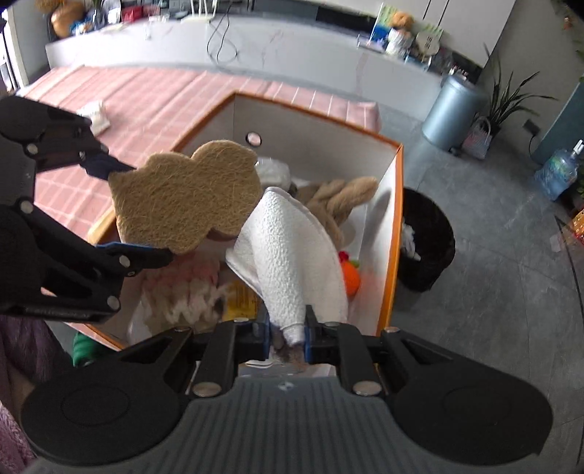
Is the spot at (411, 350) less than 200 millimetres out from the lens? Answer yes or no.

yes

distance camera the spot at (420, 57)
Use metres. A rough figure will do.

1.12 metres

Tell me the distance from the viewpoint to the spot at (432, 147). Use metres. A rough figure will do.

1.24 metres

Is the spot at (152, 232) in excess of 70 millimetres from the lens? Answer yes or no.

yes

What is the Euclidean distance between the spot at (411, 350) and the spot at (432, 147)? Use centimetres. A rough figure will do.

147 centimetres

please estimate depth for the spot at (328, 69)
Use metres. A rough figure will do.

1.25 metres

